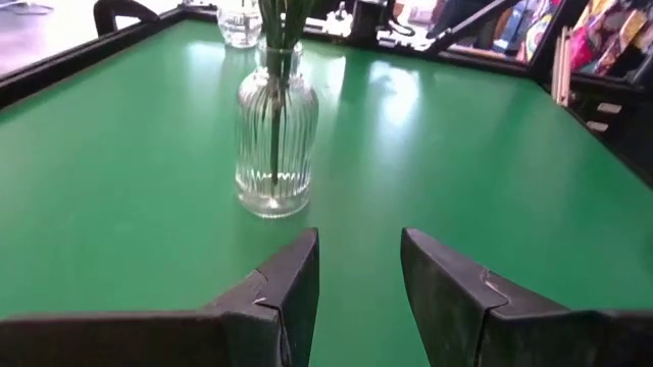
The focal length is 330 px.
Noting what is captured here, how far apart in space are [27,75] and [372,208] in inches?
16.00

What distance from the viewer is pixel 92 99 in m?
0.372

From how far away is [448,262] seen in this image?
7.8cm

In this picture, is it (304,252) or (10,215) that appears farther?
(10,215)

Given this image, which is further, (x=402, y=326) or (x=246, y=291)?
(x=402, y=326)

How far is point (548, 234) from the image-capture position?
0.982ft

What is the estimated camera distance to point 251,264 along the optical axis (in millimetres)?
232

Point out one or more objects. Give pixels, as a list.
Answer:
- ribbed clear vase (272, 143)

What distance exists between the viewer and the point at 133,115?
36.0 centimetres

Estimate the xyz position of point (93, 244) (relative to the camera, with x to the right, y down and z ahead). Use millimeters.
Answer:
(-164, 40, 226)

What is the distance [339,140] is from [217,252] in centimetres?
20.1

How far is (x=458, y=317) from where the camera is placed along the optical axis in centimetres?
6.8

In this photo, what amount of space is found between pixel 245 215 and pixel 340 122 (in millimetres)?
198

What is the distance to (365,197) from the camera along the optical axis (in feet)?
1.013

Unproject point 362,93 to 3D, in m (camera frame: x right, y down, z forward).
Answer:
(0.049, -0.141, 0.498)

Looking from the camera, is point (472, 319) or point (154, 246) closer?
point (472, 319)

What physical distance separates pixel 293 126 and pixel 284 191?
54mm

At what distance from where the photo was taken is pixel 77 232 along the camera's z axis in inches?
9.10
